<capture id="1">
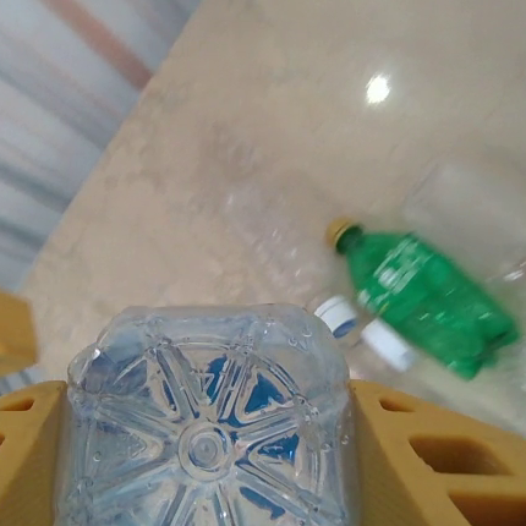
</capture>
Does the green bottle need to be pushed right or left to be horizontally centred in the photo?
Left.

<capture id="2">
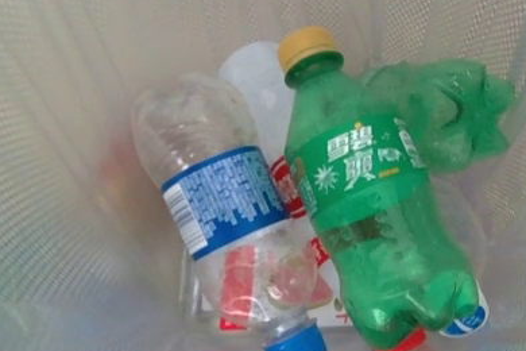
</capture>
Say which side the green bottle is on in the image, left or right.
Right.

